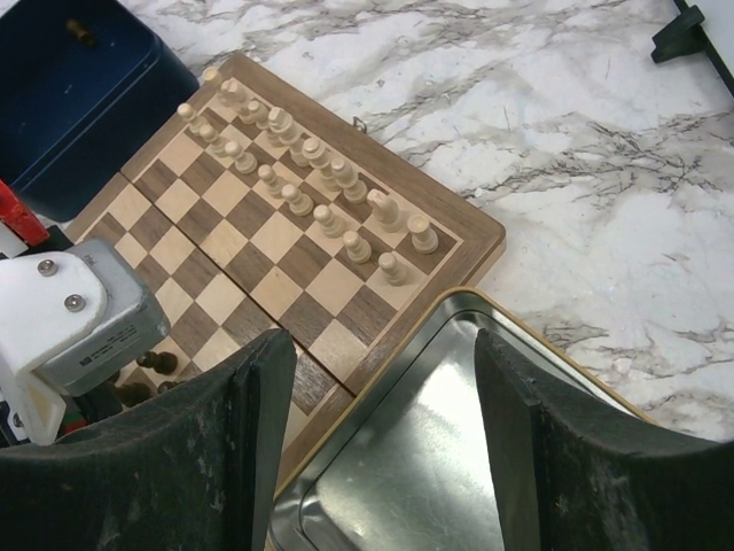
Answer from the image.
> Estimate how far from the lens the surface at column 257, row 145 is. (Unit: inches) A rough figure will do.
16 inches
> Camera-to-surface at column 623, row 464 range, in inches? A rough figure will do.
2 inches
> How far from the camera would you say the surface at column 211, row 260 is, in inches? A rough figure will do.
15 inches
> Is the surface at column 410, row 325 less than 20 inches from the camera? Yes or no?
yes
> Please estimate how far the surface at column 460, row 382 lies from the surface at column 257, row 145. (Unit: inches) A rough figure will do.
9 inches
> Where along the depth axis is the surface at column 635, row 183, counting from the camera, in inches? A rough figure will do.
13 inches
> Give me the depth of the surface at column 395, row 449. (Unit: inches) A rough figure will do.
12 inches
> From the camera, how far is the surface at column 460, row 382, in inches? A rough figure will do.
12 inches
